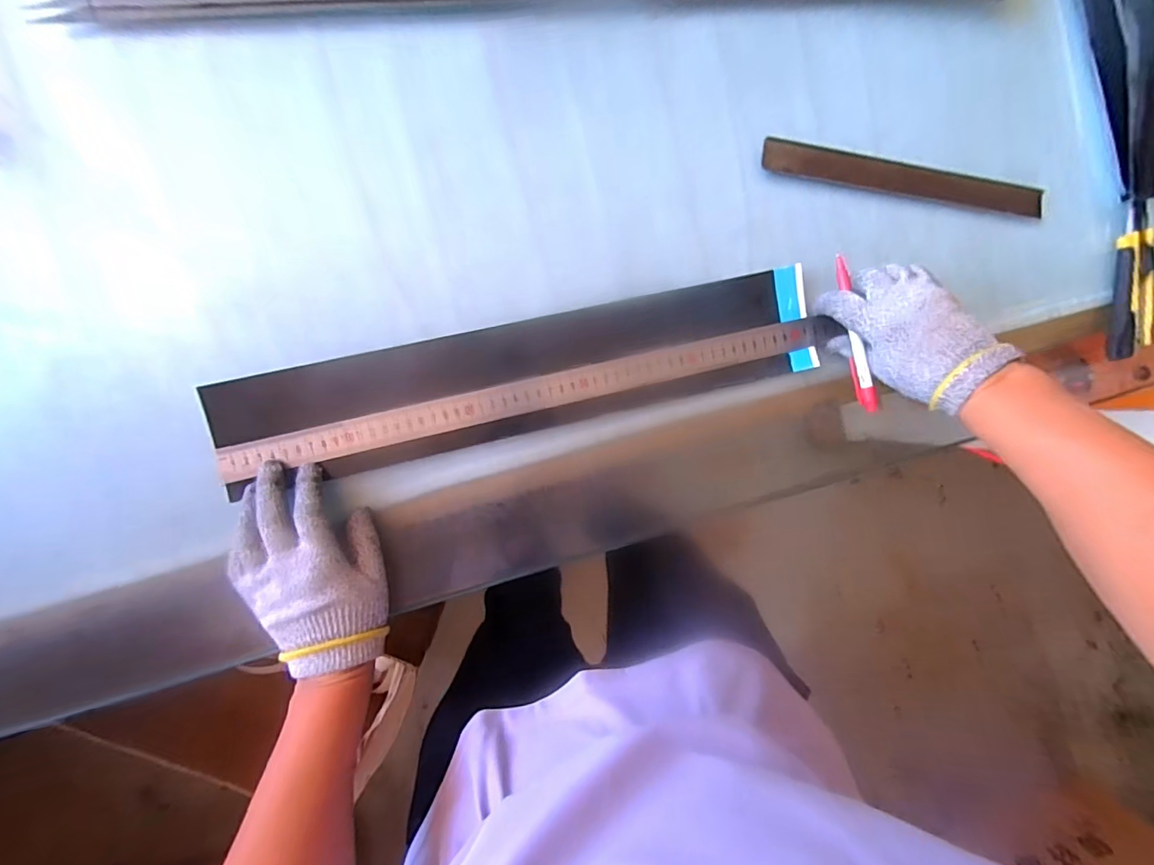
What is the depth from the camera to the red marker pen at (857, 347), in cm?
42.6
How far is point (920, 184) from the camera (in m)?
0.468
